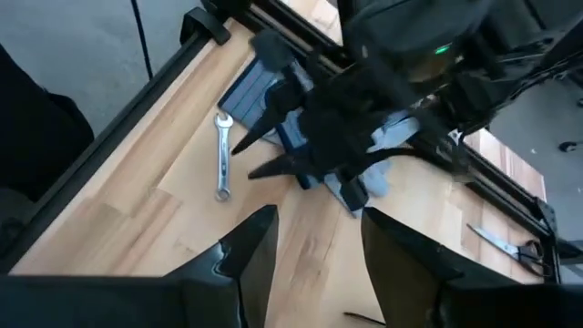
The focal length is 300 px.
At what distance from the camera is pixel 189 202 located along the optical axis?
0.310m

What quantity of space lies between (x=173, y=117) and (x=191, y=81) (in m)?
0.057

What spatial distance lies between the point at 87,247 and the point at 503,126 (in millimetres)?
2813

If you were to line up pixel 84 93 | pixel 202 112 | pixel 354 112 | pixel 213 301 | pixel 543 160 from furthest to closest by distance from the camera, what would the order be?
1. pixel 543 160
2. pixel 84 93
3. pixel 202 112
4. pixel 354 112
5. pixel 213 301

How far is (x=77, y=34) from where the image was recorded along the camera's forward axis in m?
1.054

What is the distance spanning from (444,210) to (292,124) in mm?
302

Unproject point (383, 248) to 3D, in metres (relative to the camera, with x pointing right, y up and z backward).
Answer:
(0.026, -0.024, -0.085)

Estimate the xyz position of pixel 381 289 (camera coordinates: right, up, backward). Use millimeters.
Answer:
(26, -37, -87)

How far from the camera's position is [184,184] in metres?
0.314

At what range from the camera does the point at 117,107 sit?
40.29 inches

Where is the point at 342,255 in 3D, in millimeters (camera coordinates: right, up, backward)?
(63, -113, -370)

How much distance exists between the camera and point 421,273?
6.5 cm

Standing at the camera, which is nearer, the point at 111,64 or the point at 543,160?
the point at 111,64

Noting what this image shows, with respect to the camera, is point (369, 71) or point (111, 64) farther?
point (111, 64)

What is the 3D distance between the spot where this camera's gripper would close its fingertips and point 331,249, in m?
0.273

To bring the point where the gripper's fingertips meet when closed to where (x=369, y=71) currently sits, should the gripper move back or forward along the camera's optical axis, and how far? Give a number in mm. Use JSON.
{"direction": "forward", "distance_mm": 100}

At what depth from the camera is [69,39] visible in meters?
1.034

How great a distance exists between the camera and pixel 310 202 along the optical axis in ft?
1.233

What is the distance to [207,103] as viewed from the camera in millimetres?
360

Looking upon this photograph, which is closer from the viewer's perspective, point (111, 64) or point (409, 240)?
point (409, 240)

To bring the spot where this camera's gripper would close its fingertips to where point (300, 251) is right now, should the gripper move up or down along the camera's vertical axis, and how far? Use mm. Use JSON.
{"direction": "down", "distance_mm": 83}

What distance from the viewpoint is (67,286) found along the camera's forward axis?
1.38 inches

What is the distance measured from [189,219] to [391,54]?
24.2 centimetres

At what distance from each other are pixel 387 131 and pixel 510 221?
34.3cm

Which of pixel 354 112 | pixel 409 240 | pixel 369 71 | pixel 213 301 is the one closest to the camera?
pixel 213 301

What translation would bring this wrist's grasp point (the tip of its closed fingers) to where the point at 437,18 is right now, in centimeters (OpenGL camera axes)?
(7.8, 10.8, -7.0)

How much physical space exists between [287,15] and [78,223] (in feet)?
1.245
